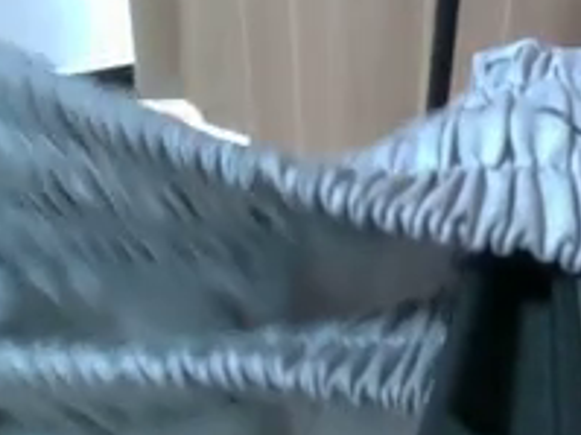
Prompt: At what distance from the camera does point (237,115) appear?
[A] 0.79m
[B] 1.60m
Response: [B]

Prompt: how far away is point (153,62) from point (237,115)
[A] 0.31m
[B] 0.15m
[C] 0.62m
[D] 1.23m
Response: [A]

Prompt: What's the camera depth reading for point (205,97)?
[A] 3.87m
[B] 5.87m
[C] 1.68m
[D] 2.55m
Response: [C]

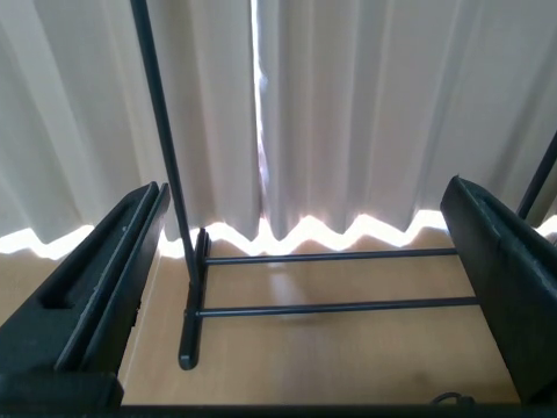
Prompt: At what distance from the camera does point (331,171) appear?
[A] 0.49m
[B] 0.95m
Response: [B]

Prompt: how far away is point (331,171) from point (219,100)
[A] 0.61m
[B] 0.32m
Response: [B]

Prompt: What's the camera depth reading for point (330,103)?
[A] 0.84m
[B] 0.39m
[C] 1.79m
Response: [A]

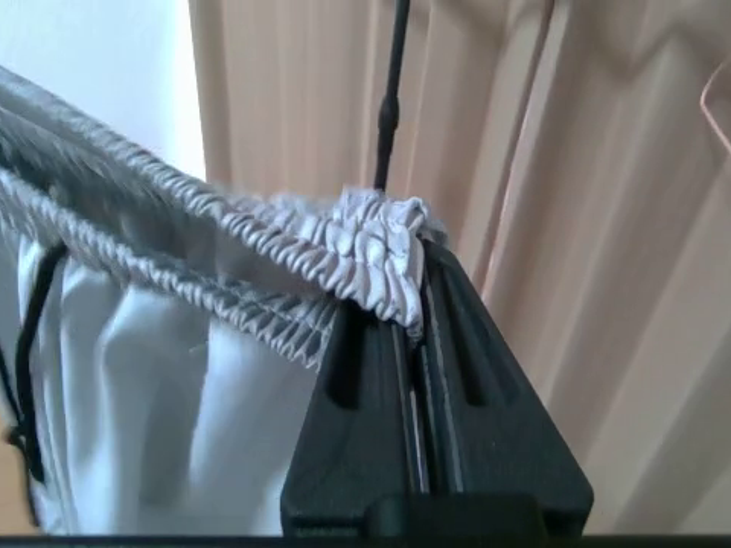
Prompt: At what distance from the camera does point (556,43) appear?
[A] 1.47m
[B] 0.99m
[C] 0.66m
Response: [C]

Prompt: how far away is point (488,54) from point (189,57)
[A] 1.47m
[B] 0.97m
Response: [B]

Prompt: What's the camera depth reading for point (189,57)?
[A] 1.38m
[B] 0.65m
Response: [A]

